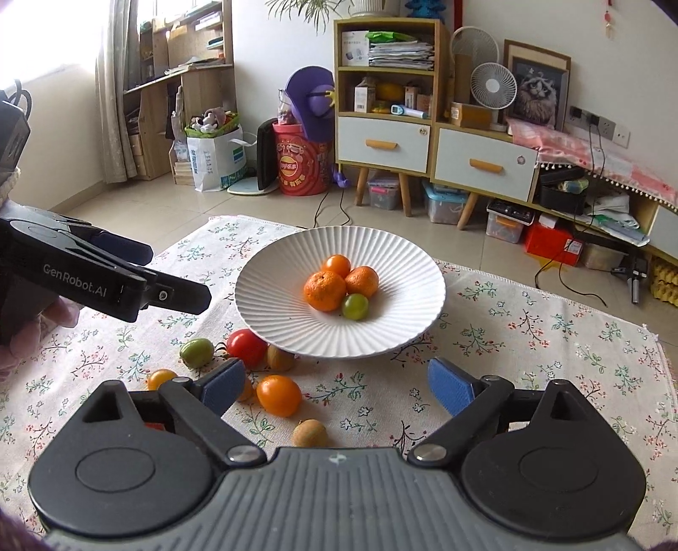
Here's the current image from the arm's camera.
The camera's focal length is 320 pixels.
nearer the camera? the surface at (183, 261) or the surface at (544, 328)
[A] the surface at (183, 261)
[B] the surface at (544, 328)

[B]

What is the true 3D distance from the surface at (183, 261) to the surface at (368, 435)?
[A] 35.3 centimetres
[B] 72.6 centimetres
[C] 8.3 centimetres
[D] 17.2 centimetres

[A]

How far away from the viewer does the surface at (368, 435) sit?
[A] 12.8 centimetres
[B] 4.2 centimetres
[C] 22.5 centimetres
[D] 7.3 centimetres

[C]

